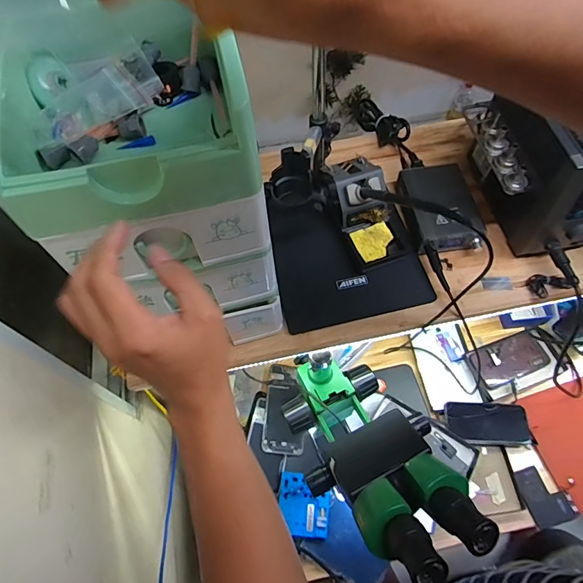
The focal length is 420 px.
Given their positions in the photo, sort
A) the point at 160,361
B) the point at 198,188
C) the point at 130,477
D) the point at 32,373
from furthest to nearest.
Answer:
the point at 130,477 → the point at 32,373 → the point at 198,188 → the point at 160,361

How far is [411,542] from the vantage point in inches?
15.58

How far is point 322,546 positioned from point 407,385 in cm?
30.2

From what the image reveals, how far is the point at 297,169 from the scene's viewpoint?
500mm

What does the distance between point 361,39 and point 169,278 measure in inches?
7.56

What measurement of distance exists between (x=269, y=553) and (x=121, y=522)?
30.3cm

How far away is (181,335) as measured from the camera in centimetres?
28.0

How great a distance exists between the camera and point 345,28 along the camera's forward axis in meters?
0.161

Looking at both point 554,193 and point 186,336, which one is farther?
point 554,193

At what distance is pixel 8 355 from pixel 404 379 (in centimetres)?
61.9

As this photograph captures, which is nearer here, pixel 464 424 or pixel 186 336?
pixel 186 336

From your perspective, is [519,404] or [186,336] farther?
[519,404]

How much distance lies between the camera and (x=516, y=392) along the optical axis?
74.3cm

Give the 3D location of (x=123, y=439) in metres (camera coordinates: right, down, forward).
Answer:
(-0.237, 0.209, 0.597)

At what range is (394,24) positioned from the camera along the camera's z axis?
0.513ft

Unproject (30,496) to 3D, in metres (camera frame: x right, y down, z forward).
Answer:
(-0.232, 0.182, 0.375)

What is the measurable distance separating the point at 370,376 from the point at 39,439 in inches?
16.53

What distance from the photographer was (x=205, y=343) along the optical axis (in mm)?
295

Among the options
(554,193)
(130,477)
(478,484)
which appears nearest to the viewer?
(554,193)

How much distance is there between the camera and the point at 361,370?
2.094 feet

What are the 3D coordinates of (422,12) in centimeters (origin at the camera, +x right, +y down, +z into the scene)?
(4.7, -10.1, 15.3)

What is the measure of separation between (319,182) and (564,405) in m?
0.560

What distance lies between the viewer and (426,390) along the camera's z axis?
77.2 cm
